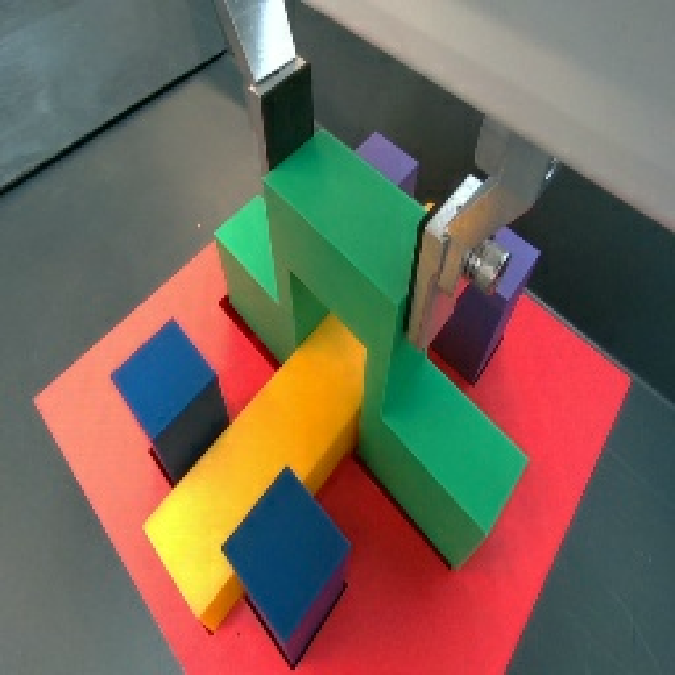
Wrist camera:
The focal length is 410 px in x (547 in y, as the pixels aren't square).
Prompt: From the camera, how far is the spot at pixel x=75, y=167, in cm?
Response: Depth: 37.3 centimeters.

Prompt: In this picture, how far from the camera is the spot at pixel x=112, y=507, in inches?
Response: I'd estimate 7.5 inches.

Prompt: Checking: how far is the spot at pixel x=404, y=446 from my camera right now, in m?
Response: The spot at pixel x=404, y=446 sits about 0.164 meters away.

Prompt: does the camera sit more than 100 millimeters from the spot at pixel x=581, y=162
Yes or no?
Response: No.

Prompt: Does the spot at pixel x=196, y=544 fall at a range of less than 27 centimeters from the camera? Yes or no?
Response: Yes.

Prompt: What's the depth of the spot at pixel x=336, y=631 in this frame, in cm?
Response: About 17.1 centimeters from the camera.

